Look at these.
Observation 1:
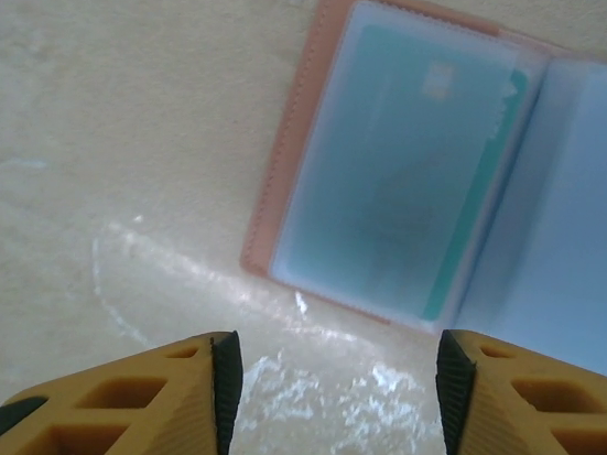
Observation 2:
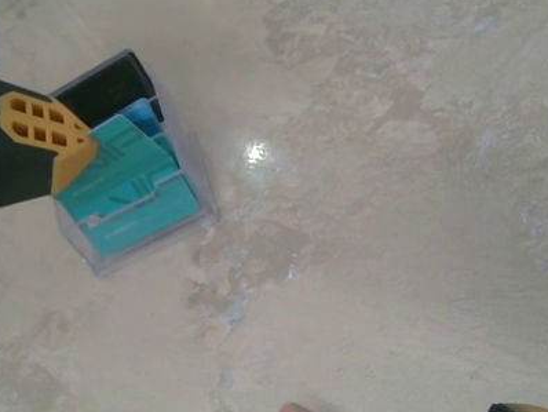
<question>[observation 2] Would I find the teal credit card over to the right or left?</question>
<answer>Left</answer>
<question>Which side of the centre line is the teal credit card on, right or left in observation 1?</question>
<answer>Right</answer>
